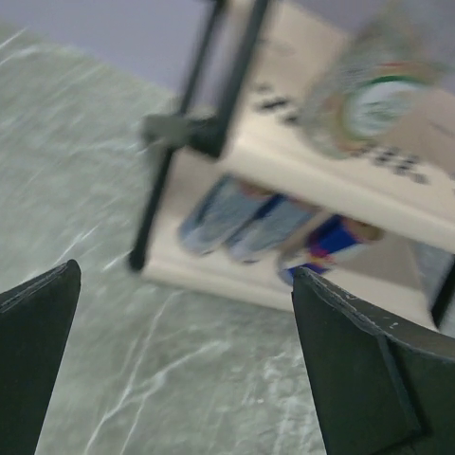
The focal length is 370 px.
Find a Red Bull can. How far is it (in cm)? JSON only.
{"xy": [340, 237], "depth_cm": 39.3}
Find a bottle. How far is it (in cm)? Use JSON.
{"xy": [419, 40], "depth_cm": 21.5}
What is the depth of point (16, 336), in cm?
10.0
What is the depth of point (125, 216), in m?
0.46
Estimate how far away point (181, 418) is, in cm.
37.2
